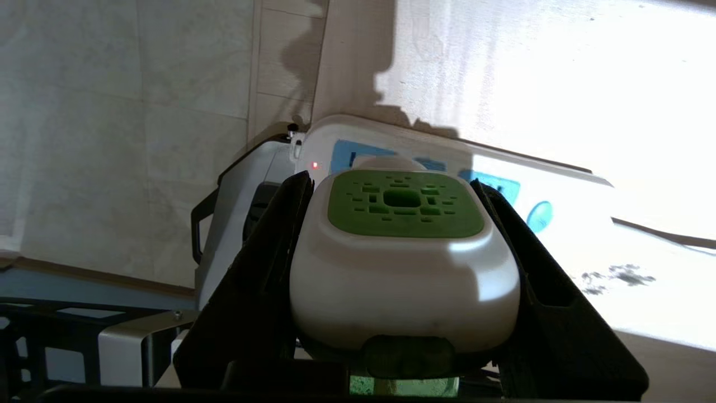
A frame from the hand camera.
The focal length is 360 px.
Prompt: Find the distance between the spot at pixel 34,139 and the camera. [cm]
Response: 117.3cm

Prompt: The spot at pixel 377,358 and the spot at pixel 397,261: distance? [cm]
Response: 1.9cm

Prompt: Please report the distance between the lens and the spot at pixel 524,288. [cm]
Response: 7.9cm

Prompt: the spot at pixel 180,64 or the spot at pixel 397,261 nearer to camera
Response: The spot at pixel 397,261

